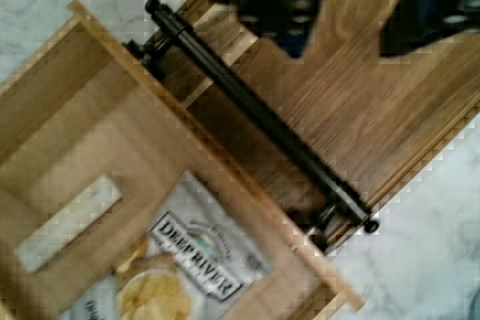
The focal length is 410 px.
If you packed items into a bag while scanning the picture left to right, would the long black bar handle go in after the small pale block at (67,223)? yes
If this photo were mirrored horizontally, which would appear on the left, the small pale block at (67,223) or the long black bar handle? the long black bar handle
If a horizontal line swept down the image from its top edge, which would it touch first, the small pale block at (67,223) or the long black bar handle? the long black bar handle
